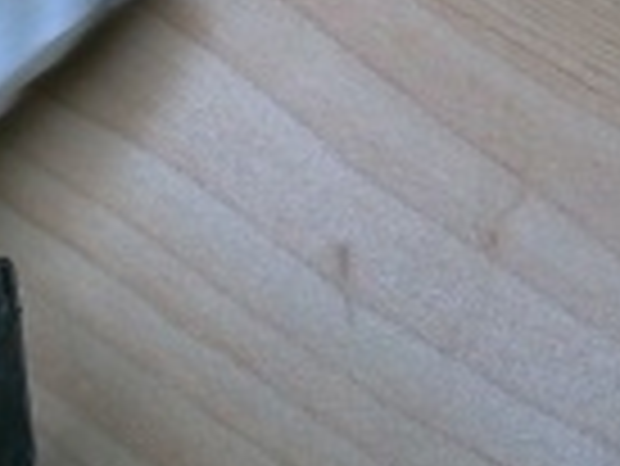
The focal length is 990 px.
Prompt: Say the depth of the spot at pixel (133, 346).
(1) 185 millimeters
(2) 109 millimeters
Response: (2)

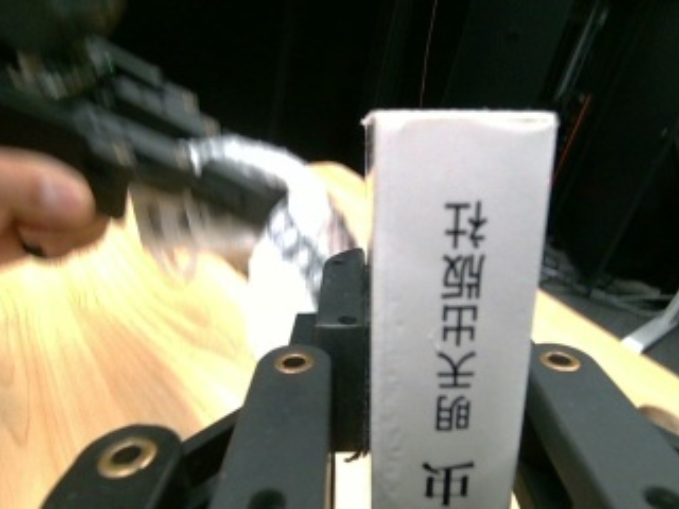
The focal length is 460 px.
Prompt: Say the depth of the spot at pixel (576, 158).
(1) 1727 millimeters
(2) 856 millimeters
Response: (1)

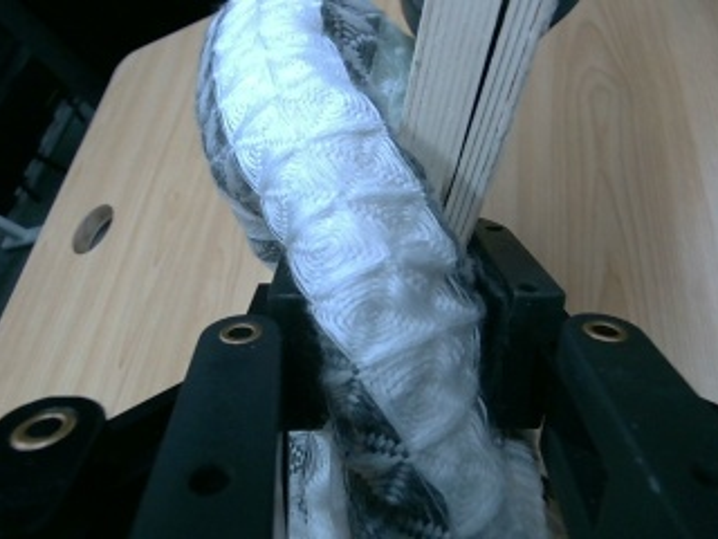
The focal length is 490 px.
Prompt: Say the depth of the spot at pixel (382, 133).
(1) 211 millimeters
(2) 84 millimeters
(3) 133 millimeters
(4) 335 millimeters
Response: (2)

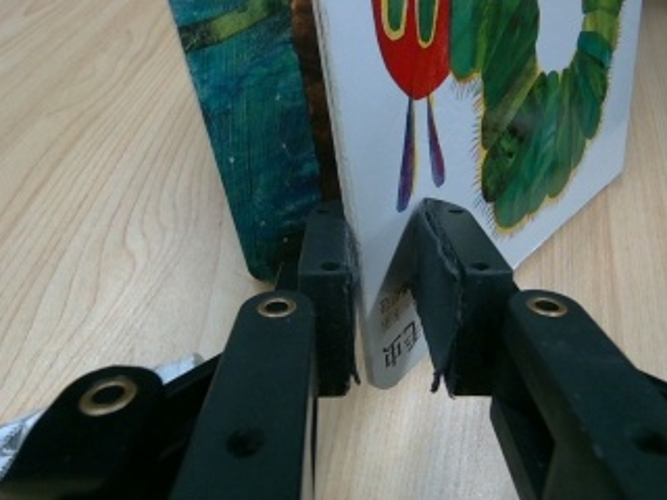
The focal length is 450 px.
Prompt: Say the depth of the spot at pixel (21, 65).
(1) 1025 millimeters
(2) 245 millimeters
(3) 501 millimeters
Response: (2)

